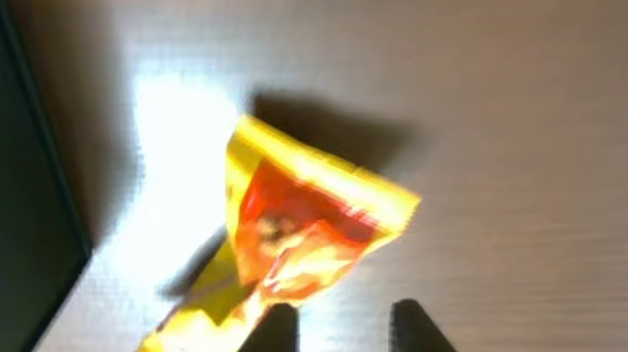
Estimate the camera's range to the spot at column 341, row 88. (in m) 0.184 m.
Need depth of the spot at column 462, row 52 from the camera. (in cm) 17.5 cm.
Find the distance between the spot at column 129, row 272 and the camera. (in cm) 22.8 cm.
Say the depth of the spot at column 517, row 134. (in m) 0.189 m.
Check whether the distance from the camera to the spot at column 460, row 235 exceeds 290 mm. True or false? False.
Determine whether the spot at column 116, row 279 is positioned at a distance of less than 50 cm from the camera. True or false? True.
